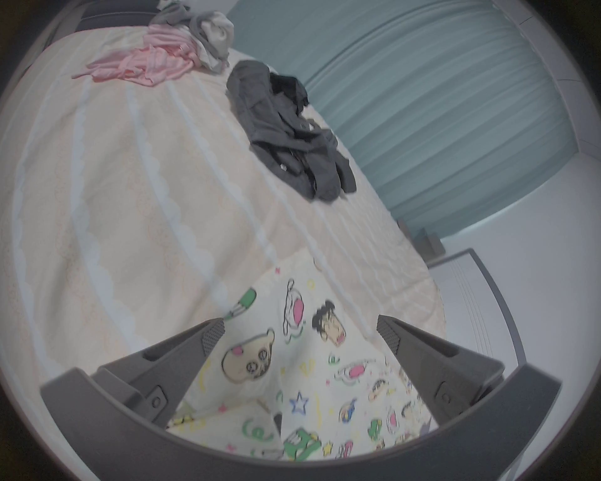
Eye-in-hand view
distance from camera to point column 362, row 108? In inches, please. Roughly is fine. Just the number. 37
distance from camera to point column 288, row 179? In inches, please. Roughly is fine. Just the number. 11
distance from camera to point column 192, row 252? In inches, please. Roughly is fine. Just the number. 5
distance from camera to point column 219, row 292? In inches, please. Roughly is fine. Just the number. 5
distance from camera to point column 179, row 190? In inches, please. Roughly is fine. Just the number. 5
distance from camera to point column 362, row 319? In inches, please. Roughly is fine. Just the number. 10
